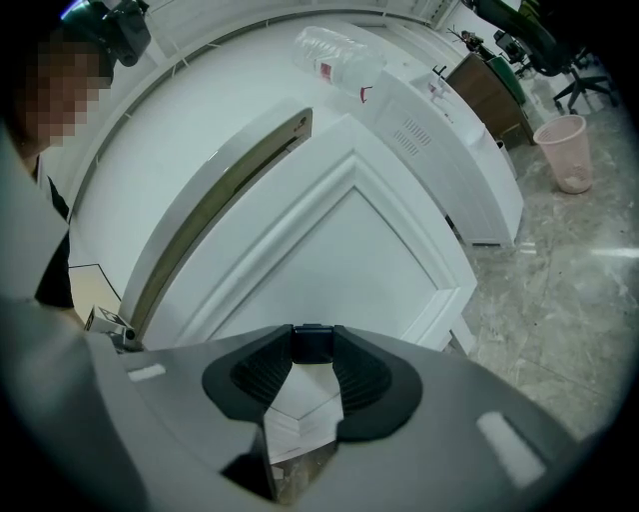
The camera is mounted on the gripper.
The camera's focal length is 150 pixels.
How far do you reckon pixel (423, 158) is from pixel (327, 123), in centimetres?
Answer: 54.9 cm
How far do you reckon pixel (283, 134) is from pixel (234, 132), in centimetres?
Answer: 77.6 cm
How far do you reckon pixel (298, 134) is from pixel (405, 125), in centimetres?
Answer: 50.0 cm
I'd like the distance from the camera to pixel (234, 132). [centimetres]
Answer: 65.5 cm.
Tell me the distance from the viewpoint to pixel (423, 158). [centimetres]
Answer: 47.8 cm.
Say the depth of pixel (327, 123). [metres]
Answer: Looks like 0.693 m.
